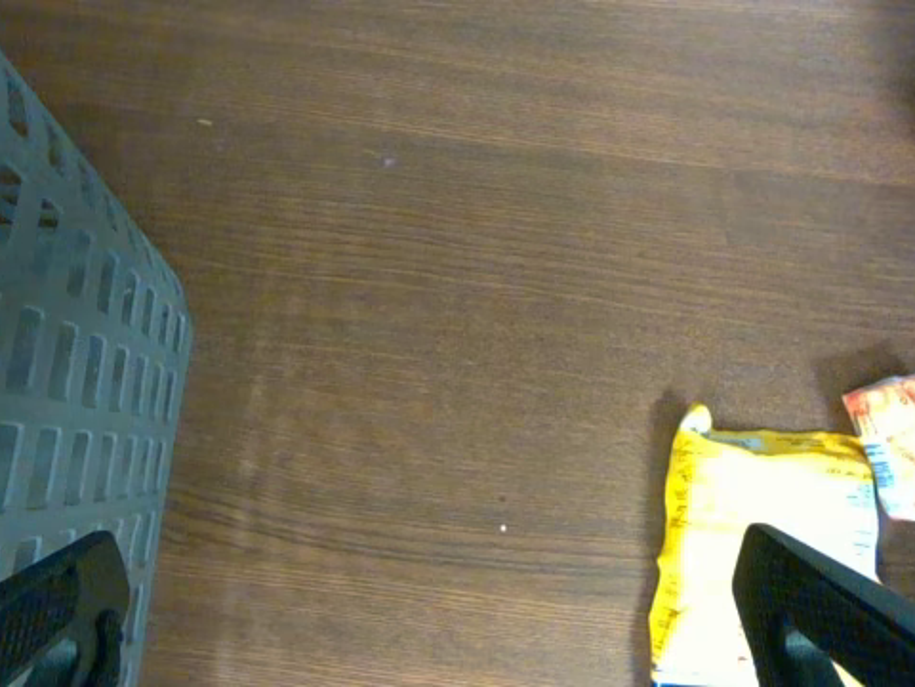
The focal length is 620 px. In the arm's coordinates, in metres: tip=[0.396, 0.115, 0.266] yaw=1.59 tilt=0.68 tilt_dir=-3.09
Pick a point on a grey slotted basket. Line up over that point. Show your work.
Grey slotted basket: pixel (6, 340)
Where the gripper would land: (441, 508)
Error right in the picture ≈ -0.134 m
Error up in the picture ≈ 0.054 m
Picture right, in the arm's axes = (cos(yaw), sin(yaw)) = (cos(1.59), sin(1.59)) = (-0.019, 1.000)
Picture up, in the arm's axes = (-sin(yaw), cos(yaw)) = (-1.000, -0.019)
Move = error right × picture right + error up × picture up = -0.134 × (-0.019, 1.000) + 0.054 × (-1.000, -0.019) = (-0.051, -0.135) m
New position = tip + move = (0.396, 0.115) + (-0.051, -0.135) = (0.345, -0.020) m
Length of the move = √((-0.051)² + (-0.135)²) = 0.144 m
Lined up to begin with (within 0.02 m)? 0.144 ≥ 0.02, so no
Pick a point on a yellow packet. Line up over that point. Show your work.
Yellow packet: pixel (786, 479)
Where the gripper would land: (441, 508)
Error right in the picture ≈ 0.192 m
Error up in the picture ≈ 0.018 m
Picture right, in the arm's axes = (cos(yaw), sin(yaw)) = (cos(1.59), sin(1.59)) = (-0.019, 1.000)
Picture up, in the arm's axes = (-sin(yaw), cos(yaw)) = (-1.000, -0.019)
Move = error right × picture right + error up × picture up = 0.192 × (-0.019, 1.000) + 0.018 × (-1.000, -0.019) = (-0.022, 0.192) m
New position = tip + move = (0.396, 0.115) + (-0.022, 0.192) = (0.374, 0.307) m
Length of the move = √((-0.022)² + 0.192²) = 0.193 m
Lined up to begin with (within 0.02 m)? 0.193 ≥ 0.02, so no
